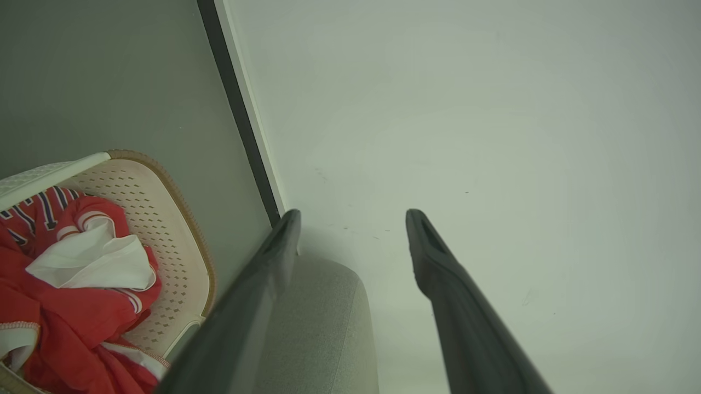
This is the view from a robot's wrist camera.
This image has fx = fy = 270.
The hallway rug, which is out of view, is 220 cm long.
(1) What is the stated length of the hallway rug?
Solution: The hallway rug is stated to be 220 cm long.
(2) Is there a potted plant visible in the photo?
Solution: No, there is no potted plant visible.
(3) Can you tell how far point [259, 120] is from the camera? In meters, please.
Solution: Depth: 0.665 meters.
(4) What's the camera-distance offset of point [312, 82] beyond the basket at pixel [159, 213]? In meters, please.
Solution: by 0.211 meters
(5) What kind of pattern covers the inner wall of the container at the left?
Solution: Rows of small perforations
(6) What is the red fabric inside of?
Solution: A light-coloured laundry basket
